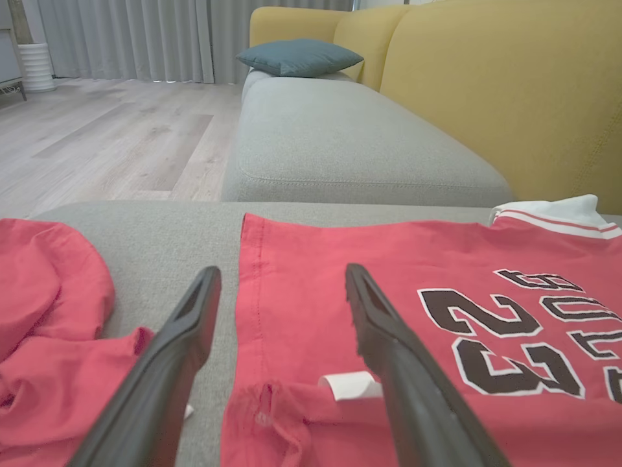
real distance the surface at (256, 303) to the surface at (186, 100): 281 centimeters
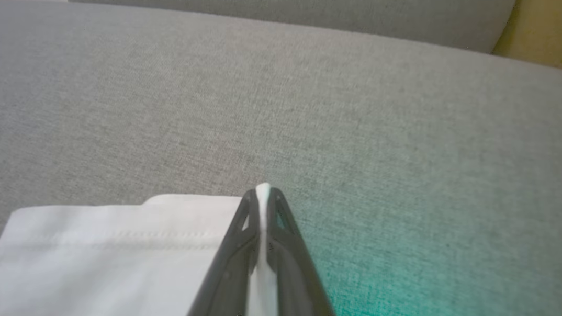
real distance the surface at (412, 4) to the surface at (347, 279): 27 centimeters
